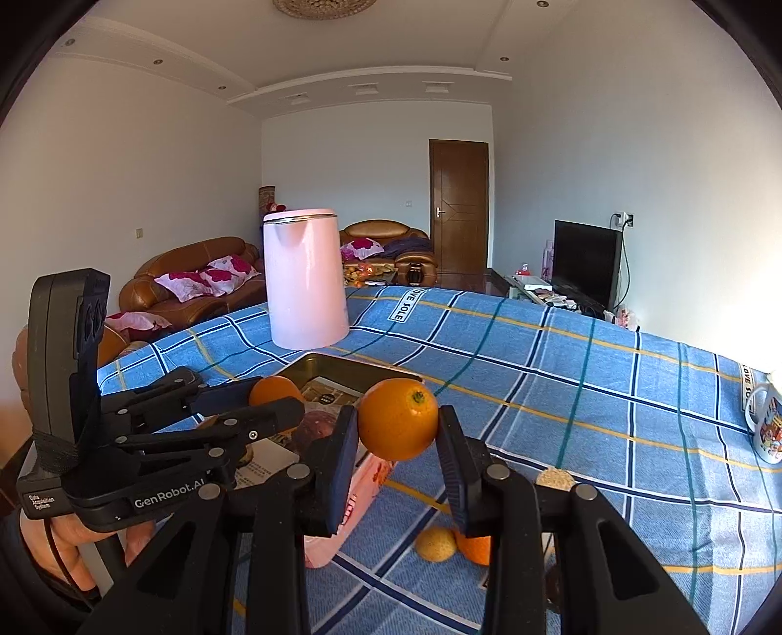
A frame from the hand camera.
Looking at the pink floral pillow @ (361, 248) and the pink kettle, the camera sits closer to the pink kettle.
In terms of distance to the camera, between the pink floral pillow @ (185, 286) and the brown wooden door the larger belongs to the brown wooden door.
